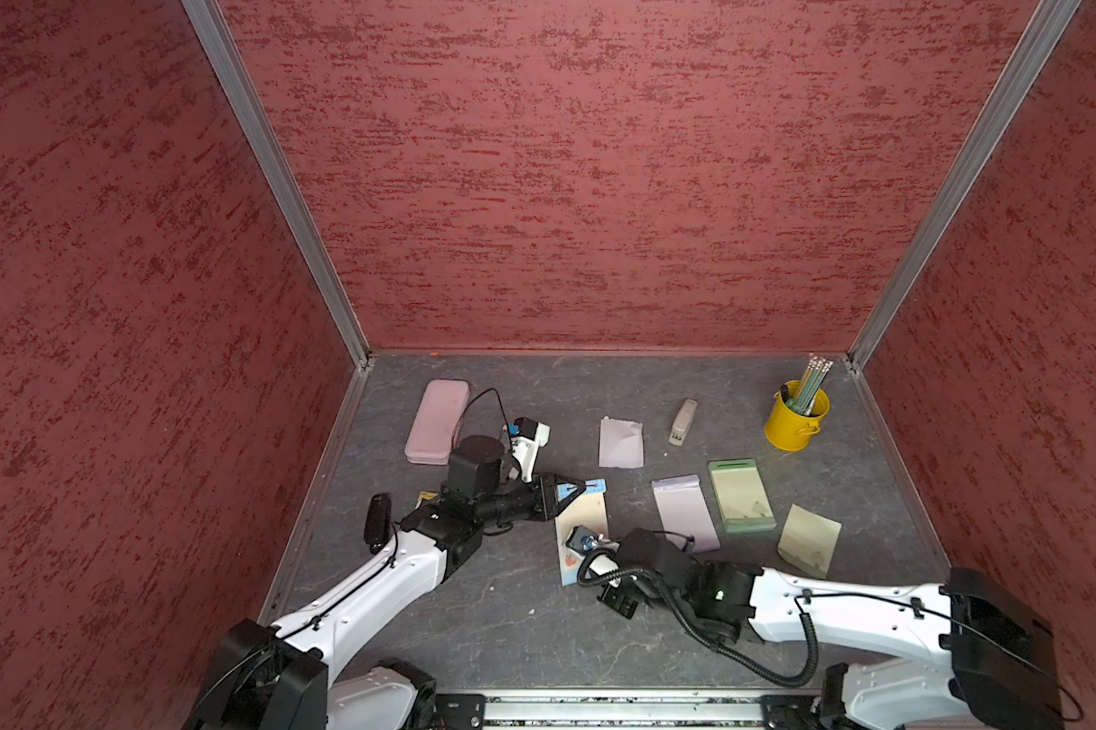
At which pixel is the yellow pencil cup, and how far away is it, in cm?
(787, 430), 101.8 cm
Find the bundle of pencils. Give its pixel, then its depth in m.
(815, 369), 0.979 m
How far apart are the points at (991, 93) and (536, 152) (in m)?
0.736
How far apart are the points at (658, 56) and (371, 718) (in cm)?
95.2
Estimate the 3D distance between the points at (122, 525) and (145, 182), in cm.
42.8
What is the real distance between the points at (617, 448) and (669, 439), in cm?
11.4
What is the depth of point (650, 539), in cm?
60.4
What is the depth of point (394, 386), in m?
1.175
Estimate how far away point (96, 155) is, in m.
0.595
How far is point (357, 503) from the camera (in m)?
0.987
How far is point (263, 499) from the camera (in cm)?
90.7
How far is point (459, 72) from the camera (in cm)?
79.6
